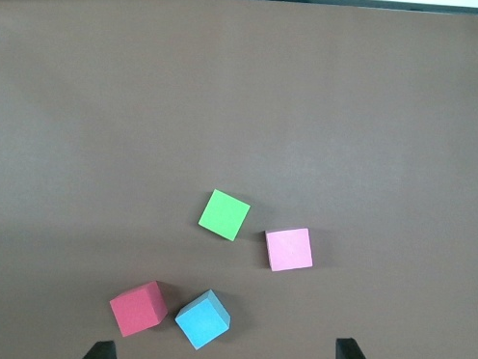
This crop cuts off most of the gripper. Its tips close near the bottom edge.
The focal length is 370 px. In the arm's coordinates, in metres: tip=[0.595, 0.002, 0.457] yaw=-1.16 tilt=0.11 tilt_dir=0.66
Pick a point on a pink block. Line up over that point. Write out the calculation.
Pink block: at (139, 308)
Spot straight below the gripper: (250, 242)
Offset right in the picture ≈ -0.169 m
Offset up in the picture ≈ -0.092 m
Picture right, in the arm's axes = (cos(yaw), sin(yaw)) = (cos(-1.16), sin(-1.16)) = (0.399, -0.917)
Picture up, in the arm's axes = (-sin(yaw), cos(yaw)) = (0.917, 0.399)
Move = offset right * picture right + offset up * picture up = -0.169 * (0.399, -0.917) + (-0.092) * (0.917, 0.399) = (-0.152, 0.118) m
New position = tip + move = (0.595, 0.002) + (-0.152, 0.118) = (0.443, 0.120) m
Length of the move = sqrt((-0.152)^2 + 0.118^2) = 0.192 m
Lined up to begin with (within 0.02 m)? 0.192 >= 0.02, so no
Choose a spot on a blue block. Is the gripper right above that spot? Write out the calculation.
Blue block: at (203, 318)
Spot straight below the gripper: (250, 242)
Offset right in the picture ≈ -0.070 m
Offset up in the picture ≈ -0.109 m
Picture right, in the arm's axes = (cos(yaw), sin(yaw)) = (cos(-1.16), sin(-1.16)) = (0.399, -0.917)
Picture up, in the arm's axes = (-sin(yaw), cos(yaw)) = (0.917, 0.399)
Move = offset right * picture right + offset up * picture up = -0.070 * (0.399, -0.917) + (-0.109) * (0.917, 0.399) = (-0.128, 0.021) m
New position = tip + move = (0.595, 0.002) + (-0.128, 0.021) = (0.467, 0.023) m
Length of the move = sqrt((-0.128)^2 + 0.021^2) = 0.130 m
Lined up (within 0.02 m)? 0.130 >= 0.02, so no
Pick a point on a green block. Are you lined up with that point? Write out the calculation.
Green block: at (225, 212)
Spot straight below the gripper: (250, 242)
Offset right in the picture ≈ -0.036 m
Offset up in the picture ≈ 0.052 m
Picture right, in the arm's axes = (cos(yaw), sin(yaw)) = (cos(-1.16), sin(-1.16)) = (0.399, -0.917)
Picture up, in the arm's axes = (-sin(yaw), cos(yaw)) = (0.917, 0.399)
Move = offset right * picture right + offset up * picture up = -0.036 * (0.399, -0.917) + 0.052 * (0.917, 0.399) = (0.033, 0.054) m
New position = tip + move = (0.595, 0.002) + (0.033, 0.054) = (0.628, 0.056) m
Length of the move = sqrt(0.033^2 + 0.054^2) = 0.063 m
Lined up (within 0.02 m)? 0.063 >= 0.02, so no
